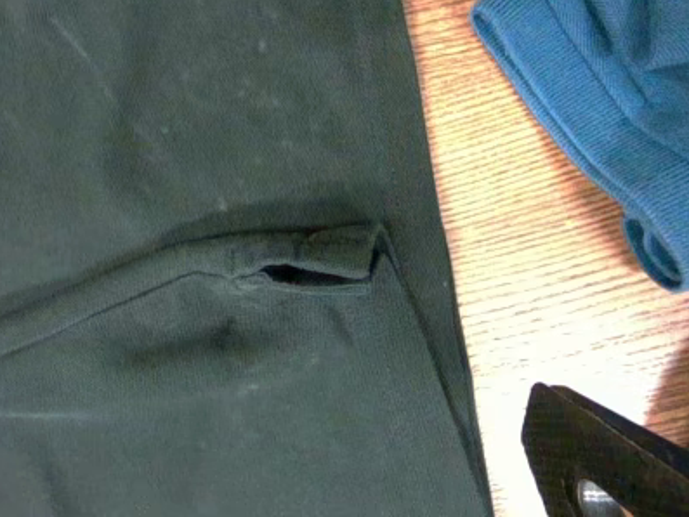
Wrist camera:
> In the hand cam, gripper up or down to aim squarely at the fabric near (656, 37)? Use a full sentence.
To be aimed dead at the fabric near (656, 37), I should move in my camera view up.
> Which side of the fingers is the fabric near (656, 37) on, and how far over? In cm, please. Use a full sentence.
The lateral offset of the fabric near (656, 37) from the gripper fingertips is 12.3 centimetres to the right.
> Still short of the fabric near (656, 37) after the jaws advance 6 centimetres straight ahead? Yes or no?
Yes.
